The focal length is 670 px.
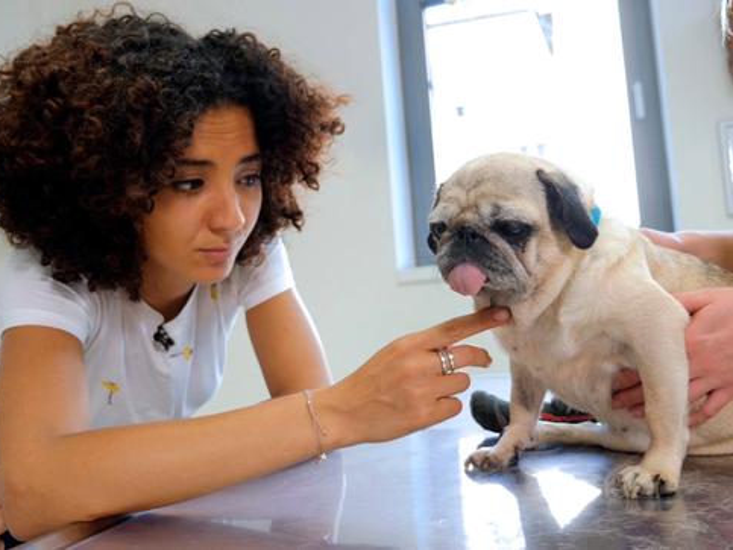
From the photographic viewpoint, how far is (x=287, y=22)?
249 centimetres

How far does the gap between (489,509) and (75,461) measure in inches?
17.5

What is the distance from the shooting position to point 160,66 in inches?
37.2

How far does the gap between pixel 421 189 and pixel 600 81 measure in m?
0.74

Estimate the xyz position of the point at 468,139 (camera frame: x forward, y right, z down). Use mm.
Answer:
(2548, 390, -520)

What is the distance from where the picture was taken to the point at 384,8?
8.14 feet

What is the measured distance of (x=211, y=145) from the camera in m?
0.93

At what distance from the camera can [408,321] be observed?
2.28 meters

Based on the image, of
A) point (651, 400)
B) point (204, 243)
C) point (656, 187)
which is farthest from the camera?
point (656, 187)

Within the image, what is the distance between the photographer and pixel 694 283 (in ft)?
3.09

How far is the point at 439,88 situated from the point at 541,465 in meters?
1.95

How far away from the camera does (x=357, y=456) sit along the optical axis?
1.06 meters

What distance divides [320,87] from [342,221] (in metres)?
1.15

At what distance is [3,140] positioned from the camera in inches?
37.9

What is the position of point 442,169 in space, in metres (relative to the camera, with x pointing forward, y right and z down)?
(2.56, 0.29, -0.41)

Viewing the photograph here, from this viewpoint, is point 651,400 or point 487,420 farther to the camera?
point 487,420

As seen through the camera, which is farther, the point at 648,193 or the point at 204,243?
the point at 648,193

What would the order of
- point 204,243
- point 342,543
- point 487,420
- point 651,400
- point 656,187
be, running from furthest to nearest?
point 656,187 > point 487,420 > point 204,243 > point 651,400 > point 342,543

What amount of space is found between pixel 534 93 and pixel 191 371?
1.75 meters

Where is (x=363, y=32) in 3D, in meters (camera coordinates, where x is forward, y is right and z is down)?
(2.40, -0.01, -0.87)

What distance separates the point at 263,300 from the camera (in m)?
1.19

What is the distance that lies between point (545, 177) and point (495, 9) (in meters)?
1.89

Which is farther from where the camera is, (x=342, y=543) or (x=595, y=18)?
(x=595, y=18)
